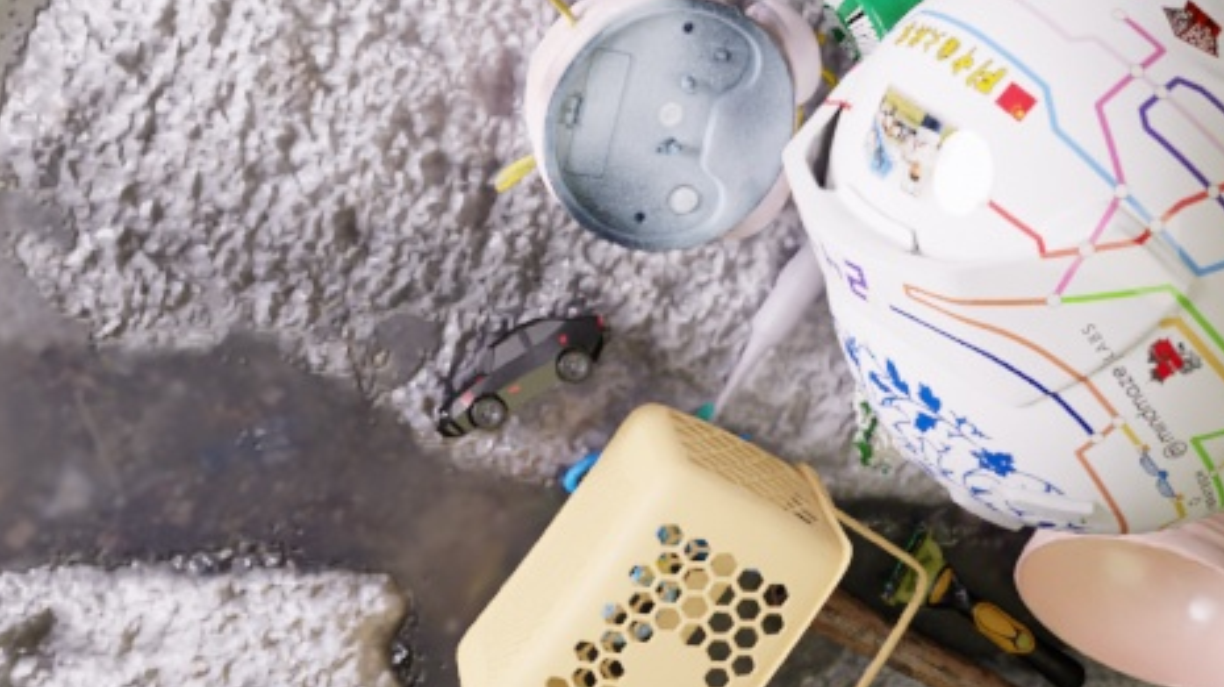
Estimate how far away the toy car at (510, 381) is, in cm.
110.3
